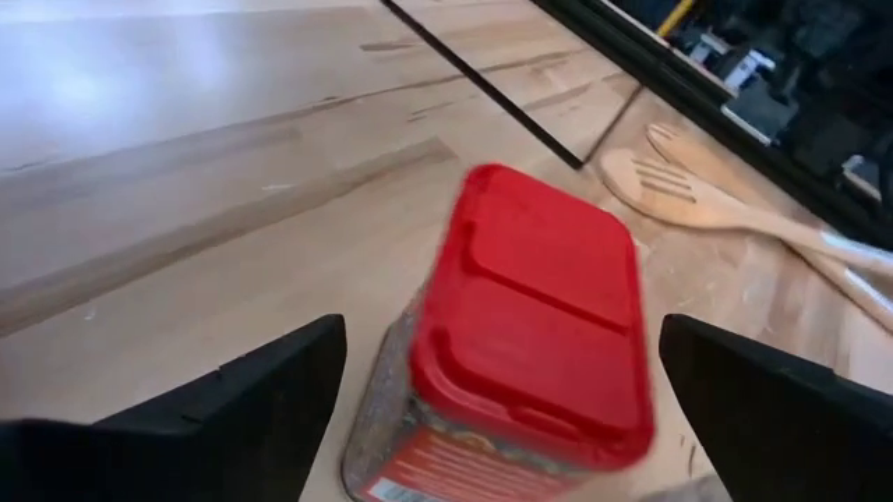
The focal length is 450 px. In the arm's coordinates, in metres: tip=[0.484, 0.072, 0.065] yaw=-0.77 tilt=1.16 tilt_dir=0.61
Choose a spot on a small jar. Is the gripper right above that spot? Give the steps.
Small jar: at (507, 403)
Where the gripper would land: (492, 335)
Offset right in the image ≈ -0.007 m, after correcting for the viewing angle (in raw pixels, the point is right of the landing spot)
Offset up in the image ≈ -0.026 m
Image right, in the arm's axes = (cos(yaw), sin(yaw)) = (cos(-0.77), sin(-0.77)) = (0.718, -0.696)
Image up, in the arm's axes = (-sin(yaw), cos(yaw)) = (0.696, 0.718)
Move = offset right × image right + offset up × image up = -0.007 × (0.718, -0.696) + (-0.026) × (0.696, 0.718) = (-0.023, -0.014) m
Target = tip + move = (0.484, 0.072) + (-0.023, -0.014) = (0.461, 0.058) m
Distance to move = √((-0.023)² + (-0.014)²) = 0.027 m
Lined up (within 0.02 m)? 0.027 ≥ 0.02, so no
